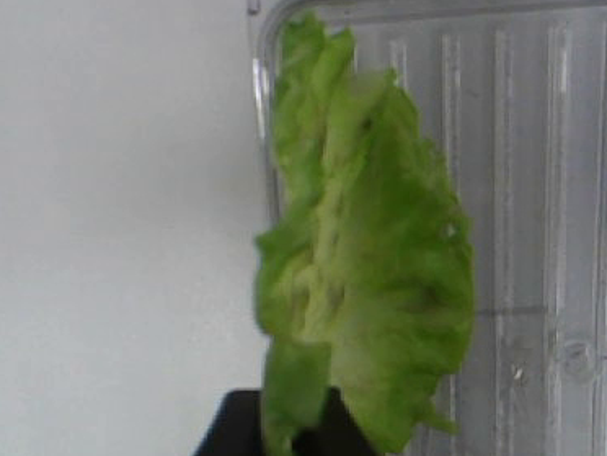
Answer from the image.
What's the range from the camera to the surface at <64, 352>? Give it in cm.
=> Approximately 18.7 cm.
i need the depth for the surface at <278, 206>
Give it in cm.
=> Approximately 18.0 cm.
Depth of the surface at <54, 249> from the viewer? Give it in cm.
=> Approximately 18.1 cm.
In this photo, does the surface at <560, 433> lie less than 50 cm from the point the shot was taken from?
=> Yes.
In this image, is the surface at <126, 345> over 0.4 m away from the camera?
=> No.
